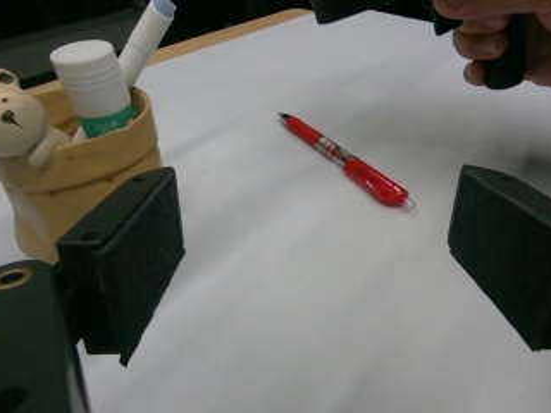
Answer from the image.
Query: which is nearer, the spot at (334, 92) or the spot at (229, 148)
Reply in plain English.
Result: The spot at (229, 148) is nearer.
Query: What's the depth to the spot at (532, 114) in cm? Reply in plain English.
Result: About 31.9 cm.
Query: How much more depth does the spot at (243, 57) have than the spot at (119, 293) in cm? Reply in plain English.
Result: Something like 37.4 cm.
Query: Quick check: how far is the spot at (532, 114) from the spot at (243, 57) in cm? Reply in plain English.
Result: 31.1 cm
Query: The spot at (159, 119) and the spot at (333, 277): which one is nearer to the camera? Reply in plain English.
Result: Looks like the spot at (333, 277).
